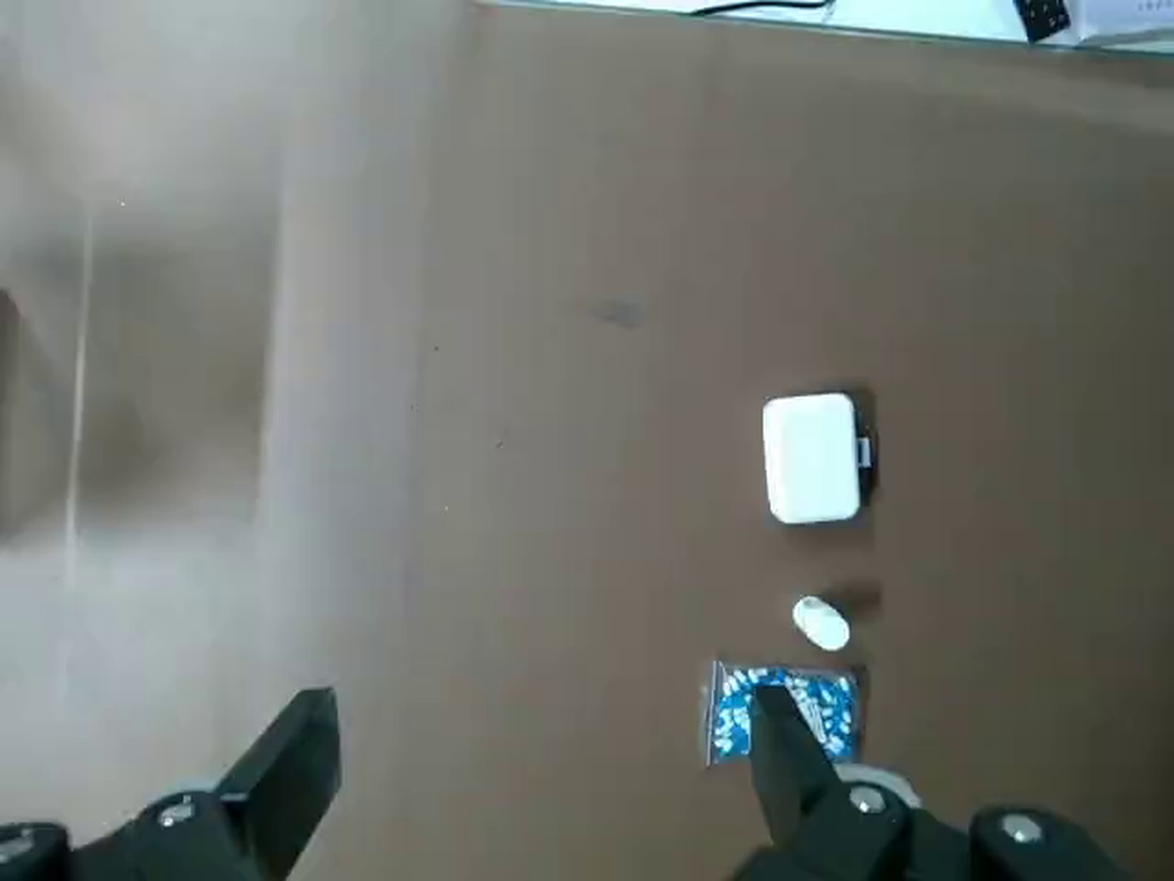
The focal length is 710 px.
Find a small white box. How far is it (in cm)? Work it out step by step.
Position in the image: (809, 432)
Opposite edges: (808, 395), (818, 521)
Apparent span = sqrt((818 - 808)**2 + (521 - 395)**2) = 126 px
Actual span ~ 10.9 cm
Distance from the camera = focal length * actual span / apparent span = 710 * 10.9 / 126 = 61.4 cm
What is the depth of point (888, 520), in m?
0.643
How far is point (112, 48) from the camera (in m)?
0.608
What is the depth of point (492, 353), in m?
0.627
